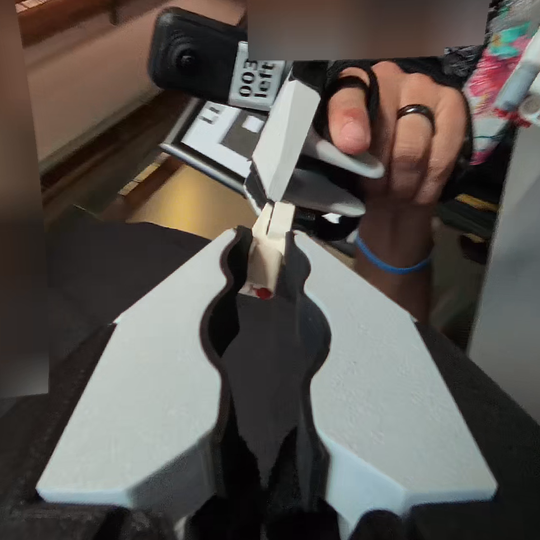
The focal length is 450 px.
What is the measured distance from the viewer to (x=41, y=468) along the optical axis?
0.07 metres

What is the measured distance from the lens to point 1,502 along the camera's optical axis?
0.06m

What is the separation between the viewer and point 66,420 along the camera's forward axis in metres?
0.07

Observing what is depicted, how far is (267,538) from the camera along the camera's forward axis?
245mm

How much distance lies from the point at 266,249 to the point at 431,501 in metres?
0.10

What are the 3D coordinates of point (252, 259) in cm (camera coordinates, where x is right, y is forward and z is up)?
(-0.6, 14.2, 0.3)

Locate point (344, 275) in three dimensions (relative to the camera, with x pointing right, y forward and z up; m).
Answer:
(0.018, 0.111, -0.002)

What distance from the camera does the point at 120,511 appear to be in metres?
0.06

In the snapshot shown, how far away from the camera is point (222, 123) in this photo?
24.73 inches

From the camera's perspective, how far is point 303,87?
0.20 m

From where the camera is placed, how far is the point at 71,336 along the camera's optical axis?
300 mm

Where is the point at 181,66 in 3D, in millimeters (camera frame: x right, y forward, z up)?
(-53, 274, 122)

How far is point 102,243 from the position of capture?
1.241 ft
